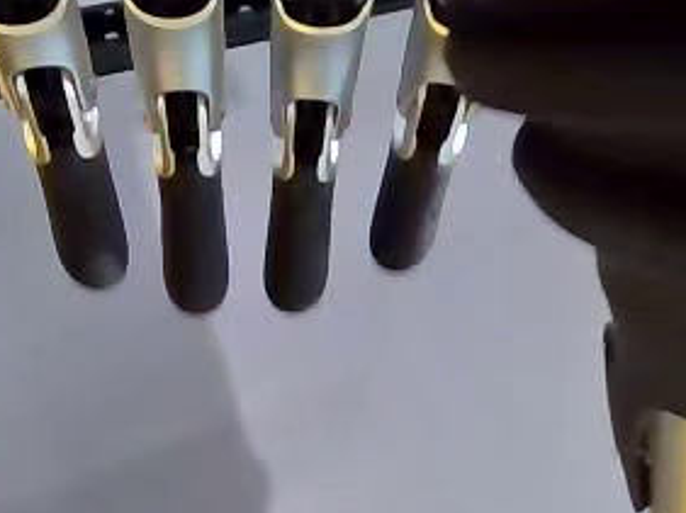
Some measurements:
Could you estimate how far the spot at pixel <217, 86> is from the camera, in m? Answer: 0.138 meters from the camera.
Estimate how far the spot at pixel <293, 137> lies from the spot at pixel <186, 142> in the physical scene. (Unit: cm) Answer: Straight line: 2.2 centimeters.
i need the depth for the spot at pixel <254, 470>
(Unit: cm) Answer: It's 69.5 centimeters away.
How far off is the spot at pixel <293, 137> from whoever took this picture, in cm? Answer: The spot at pixel <293, 137> sits about 15.4 centimeters away.
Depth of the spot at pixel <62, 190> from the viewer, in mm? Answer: Close to 152 millimeters.
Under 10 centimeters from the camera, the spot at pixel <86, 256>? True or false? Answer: false
